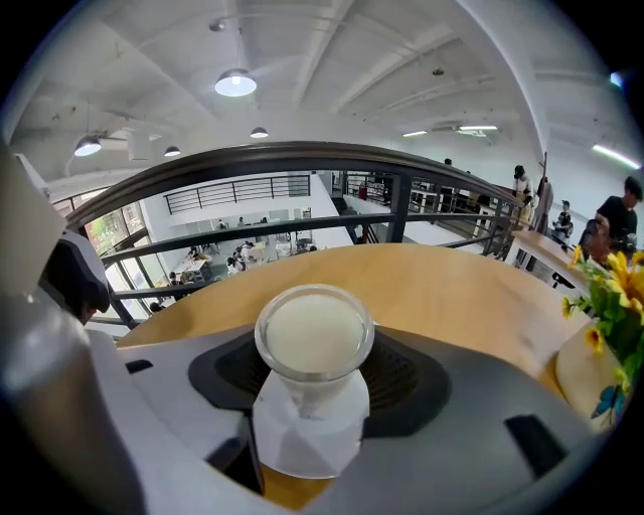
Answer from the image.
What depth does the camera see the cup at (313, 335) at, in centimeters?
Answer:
About 6.8 cm
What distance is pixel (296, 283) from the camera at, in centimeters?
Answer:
About 22.0 cm
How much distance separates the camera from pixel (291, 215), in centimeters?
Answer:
About 536.7 cm
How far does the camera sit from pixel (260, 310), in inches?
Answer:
About 6.8 in
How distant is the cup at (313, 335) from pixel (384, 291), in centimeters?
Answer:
About 16.3 cm
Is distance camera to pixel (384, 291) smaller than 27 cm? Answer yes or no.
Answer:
Yes
